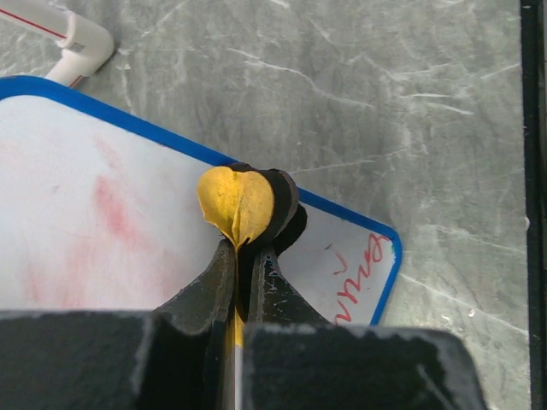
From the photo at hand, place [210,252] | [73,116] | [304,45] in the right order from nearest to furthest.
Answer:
[73,116] → [210,252] → [304,45]

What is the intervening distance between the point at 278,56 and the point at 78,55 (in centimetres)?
21.1

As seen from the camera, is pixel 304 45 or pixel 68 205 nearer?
pixel 68 205

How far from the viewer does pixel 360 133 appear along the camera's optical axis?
236 millimetres

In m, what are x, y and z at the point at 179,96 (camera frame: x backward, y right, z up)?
(-0.319, -0.082, 0.095)

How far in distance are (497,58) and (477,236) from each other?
0.097m

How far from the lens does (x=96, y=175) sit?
0.126 meters

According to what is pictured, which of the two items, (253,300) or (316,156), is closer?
(253,300)

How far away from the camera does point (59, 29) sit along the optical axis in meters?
0.323

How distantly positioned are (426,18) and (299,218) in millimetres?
157

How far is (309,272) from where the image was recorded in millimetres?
185

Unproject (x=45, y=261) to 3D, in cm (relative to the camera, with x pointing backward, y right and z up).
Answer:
(-12.2, -7.7, -1.9)

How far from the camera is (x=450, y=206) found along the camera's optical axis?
0.208 metres

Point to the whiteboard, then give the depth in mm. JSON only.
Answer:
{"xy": [35, 231], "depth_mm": 120}

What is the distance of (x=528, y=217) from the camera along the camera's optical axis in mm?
189

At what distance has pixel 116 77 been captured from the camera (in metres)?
0.364

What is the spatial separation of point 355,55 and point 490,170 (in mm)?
109

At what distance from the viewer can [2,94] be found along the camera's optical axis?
11.0 centimetres
